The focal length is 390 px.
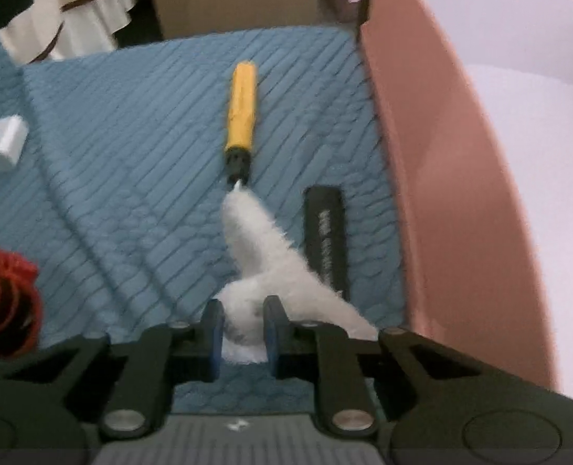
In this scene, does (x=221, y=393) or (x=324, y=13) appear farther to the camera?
(x=324, y=13)

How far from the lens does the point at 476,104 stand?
0.133 meters

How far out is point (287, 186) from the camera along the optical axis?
0.257 meters

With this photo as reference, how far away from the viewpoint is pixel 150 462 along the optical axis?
0.046 metres

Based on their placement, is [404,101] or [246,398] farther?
[404,101]

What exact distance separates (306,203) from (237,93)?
4.11 inches

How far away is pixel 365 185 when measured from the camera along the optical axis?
0.839 ft

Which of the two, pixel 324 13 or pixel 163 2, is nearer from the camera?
pixel 163 2

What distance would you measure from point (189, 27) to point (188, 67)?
0.687m

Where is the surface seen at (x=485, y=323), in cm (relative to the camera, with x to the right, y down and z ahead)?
(7.2, 3.3, 12.5)

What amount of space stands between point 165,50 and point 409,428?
0.376m

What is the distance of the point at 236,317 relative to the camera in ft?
0.436

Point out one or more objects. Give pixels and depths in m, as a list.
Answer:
- yellow-handled screwdriver (243,117): 0.268 m
- pink box (433,164): 0.180 m
- white fluffy toy (265,258): 0.148 m

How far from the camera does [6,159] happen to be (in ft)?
0.860

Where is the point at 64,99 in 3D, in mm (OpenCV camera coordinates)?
(-210, -127, 313)

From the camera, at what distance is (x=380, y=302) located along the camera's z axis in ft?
0.712

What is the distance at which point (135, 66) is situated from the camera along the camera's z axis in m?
0.328

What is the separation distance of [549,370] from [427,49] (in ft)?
0.528
